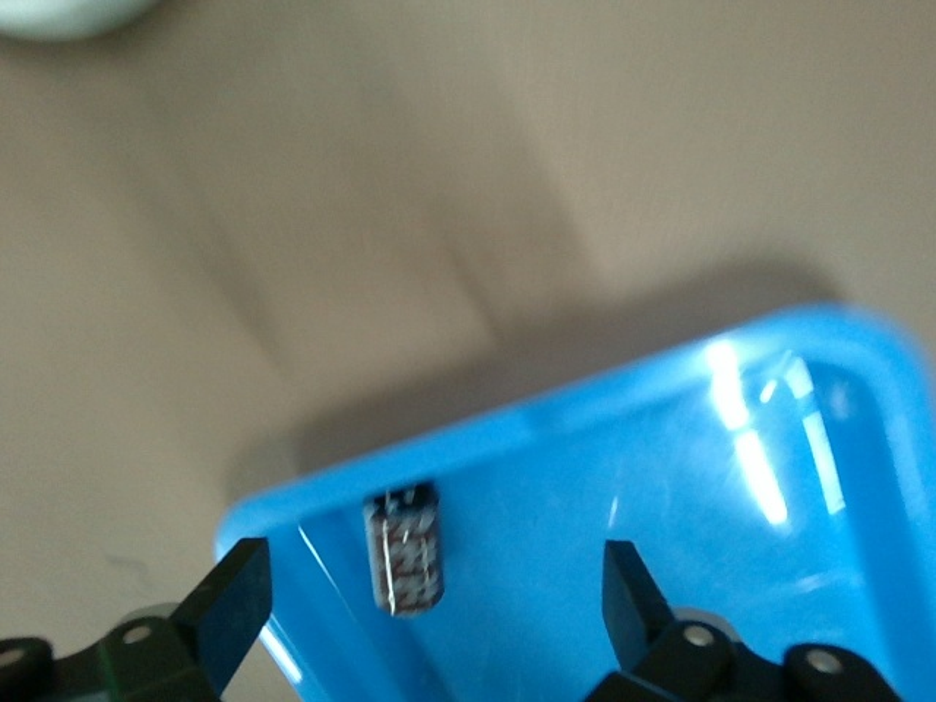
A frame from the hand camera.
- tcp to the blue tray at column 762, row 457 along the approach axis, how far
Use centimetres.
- ~4.6 centimetres
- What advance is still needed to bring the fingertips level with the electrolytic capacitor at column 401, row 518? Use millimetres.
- ~51 millimetres
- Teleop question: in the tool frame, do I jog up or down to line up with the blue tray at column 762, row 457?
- up
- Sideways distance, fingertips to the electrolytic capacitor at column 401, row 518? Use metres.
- 0.017 metres left
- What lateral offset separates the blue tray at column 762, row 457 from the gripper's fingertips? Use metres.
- 0.117 metres right
